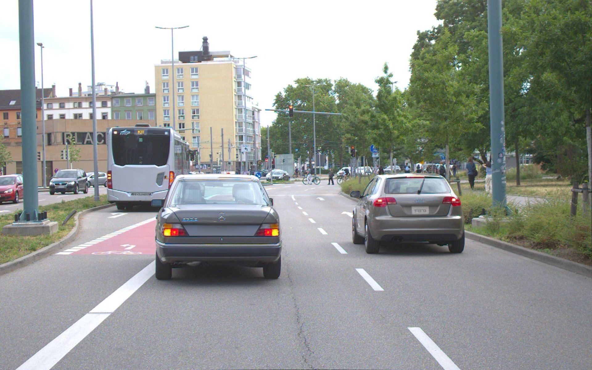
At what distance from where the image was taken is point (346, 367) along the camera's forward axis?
8.07 m

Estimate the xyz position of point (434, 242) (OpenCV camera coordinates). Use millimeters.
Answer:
(2406, 1041, 18140)

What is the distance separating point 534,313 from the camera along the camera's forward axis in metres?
11.0

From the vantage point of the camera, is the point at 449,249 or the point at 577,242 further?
the point at 449,249

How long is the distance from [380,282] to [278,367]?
19.6 feet

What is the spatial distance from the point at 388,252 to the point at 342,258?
3.20 ft

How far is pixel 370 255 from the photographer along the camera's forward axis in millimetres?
18475

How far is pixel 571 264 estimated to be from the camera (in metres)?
15.7

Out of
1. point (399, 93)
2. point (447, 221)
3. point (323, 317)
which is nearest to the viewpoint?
point (323, 317)

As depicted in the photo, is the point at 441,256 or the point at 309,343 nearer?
the point at 309,343

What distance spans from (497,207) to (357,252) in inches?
332

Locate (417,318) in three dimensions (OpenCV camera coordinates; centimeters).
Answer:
(124, 137, 1061)

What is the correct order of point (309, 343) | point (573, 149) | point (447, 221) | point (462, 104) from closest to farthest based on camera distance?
point (309, 343) → point (447, 221) → point (462, 104) → point (573, 149)

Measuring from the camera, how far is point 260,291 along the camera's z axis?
1303 cm

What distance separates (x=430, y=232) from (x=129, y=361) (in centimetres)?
1013

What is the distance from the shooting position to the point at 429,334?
9.60 m

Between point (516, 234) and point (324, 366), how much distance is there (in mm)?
15057

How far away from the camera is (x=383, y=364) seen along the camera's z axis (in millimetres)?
8200

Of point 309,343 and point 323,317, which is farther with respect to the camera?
point 323,317

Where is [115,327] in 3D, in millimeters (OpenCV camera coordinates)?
(-1696, 1377, 10015)

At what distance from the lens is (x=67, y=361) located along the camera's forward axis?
8.27 metres

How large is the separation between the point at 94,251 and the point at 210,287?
6.37m

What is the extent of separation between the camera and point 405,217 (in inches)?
705
